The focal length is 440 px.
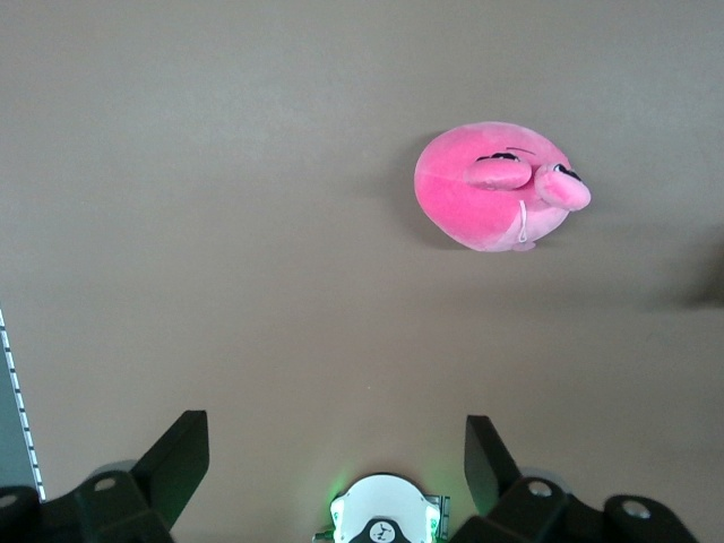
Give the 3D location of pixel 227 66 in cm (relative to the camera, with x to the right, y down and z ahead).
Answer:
(-18.7, -28.7, 59.5)

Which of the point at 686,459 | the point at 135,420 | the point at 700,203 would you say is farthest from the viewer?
the point at 135,420

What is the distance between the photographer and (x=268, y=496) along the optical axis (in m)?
0.76

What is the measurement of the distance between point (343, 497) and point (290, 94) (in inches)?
24.90

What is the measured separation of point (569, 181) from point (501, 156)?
0.07m

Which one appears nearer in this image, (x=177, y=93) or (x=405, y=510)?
(x=177, y=93)

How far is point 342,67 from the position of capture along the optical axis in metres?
0.58

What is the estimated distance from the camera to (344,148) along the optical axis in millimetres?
604

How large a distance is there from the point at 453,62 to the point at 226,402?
61.5 centimetres

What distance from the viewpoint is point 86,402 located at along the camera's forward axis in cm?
75.6

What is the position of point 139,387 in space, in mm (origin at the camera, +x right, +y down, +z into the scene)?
(-381, 188, 737)

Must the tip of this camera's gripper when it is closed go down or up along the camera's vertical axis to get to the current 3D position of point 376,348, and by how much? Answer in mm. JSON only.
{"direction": "down", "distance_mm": 49}

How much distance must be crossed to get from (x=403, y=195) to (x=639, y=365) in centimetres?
42.4

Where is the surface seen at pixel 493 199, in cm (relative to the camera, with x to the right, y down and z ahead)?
(13.7, -8.2, 46.8)

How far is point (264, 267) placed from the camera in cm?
66.0

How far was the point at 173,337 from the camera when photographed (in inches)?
27.79

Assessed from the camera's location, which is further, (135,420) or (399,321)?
(135,420)

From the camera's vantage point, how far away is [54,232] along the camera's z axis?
0.68 meters

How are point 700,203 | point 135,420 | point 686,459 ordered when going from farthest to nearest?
point 135,420 → point 686,459 → point 700,203

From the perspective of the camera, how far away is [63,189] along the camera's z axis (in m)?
0.67

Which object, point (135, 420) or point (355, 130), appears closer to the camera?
point (355, 130)

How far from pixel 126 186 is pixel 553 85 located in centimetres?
61.7

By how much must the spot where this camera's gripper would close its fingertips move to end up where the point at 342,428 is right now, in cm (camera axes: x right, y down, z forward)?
(-2.7, 18.5, 54.8)

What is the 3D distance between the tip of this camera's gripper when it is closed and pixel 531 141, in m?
0.43

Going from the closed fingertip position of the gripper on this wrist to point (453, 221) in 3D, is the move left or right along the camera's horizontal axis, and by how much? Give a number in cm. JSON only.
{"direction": "right", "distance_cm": 11.3}

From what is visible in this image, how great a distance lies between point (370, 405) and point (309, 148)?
402 millimetres

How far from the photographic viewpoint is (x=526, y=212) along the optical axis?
470mm
